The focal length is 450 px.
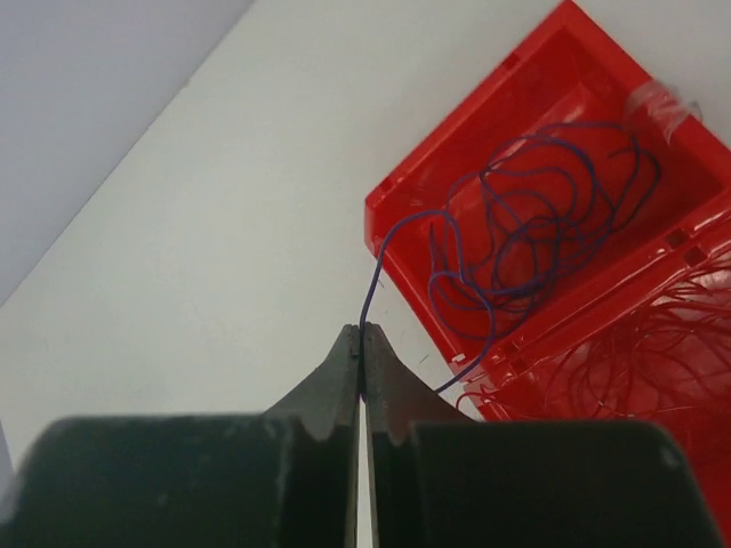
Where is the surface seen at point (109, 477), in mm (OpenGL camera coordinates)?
(-18, -14, -31)

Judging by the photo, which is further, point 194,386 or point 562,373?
point 194,386

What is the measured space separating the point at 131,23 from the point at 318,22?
0.161 metres

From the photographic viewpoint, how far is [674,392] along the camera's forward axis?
250mm

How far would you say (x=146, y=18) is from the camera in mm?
380

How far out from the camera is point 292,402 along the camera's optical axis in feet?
0.276

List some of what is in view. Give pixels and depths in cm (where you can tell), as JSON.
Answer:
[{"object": "loose purple coil", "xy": [537, 217], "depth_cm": 28.4}, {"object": "red cables", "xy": [651, 365]}]

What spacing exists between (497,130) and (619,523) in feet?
0.847

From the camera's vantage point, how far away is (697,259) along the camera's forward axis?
18.2 cm

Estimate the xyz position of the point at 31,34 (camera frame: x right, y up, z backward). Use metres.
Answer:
(-0.268, 0.196, -0.353)

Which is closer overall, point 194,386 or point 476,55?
point 476,55

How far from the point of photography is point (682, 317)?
0.799 feet

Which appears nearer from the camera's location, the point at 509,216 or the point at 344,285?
the point at 509,216

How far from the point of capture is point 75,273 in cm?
60.3

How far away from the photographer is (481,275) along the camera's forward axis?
0.305 m

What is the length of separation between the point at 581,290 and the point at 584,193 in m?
0.090

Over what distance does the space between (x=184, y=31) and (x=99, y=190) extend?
0.839 ft

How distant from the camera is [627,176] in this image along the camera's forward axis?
0.255m
